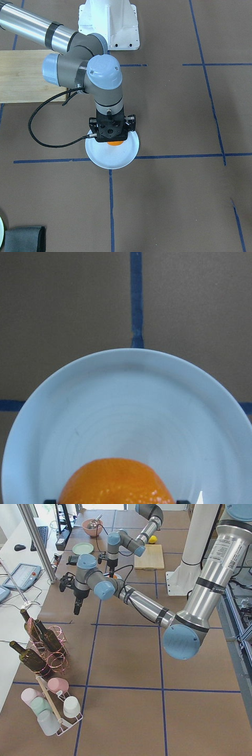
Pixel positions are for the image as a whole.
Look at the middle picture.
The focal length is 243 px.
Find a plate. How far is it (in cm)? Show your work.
Position in the image: (126, 409)
Endpoints: (13, 426), (251, 426)
Apparent span = 251 - 13 = 238 px
Physical span ≈ 18.0 cm
Depth = focal length · physical span / apparent span = 243 · 18.0 / 238 = 18.4 cm
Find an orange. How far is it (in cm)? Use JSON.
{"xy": [115, 483], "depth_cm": 14.1}
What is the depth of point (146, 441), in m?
0.192
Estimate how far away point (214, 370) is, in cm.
19.8
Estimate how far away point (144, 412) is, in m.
0.194
